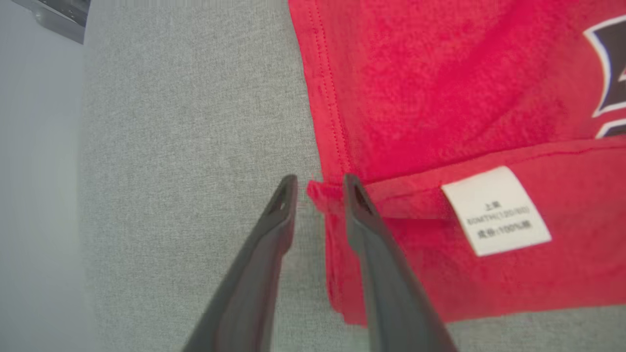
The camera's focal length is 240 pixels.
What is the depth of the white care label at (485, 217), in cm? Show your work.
Physical size ~ 2.9 cm
Edges: (463, 229), (528, 196)
Size in the image = sqrt((528 - 463)**2 + (229 - 196)**2) = 73 px
Distance from the camera = focal length * physical size / size in the image = 240 * 2.9 / 73 = 9.5 cm
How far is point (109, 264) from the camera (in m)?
0.199
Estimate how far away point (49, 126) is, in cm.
45.1
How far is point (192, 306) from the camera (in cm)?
17.0
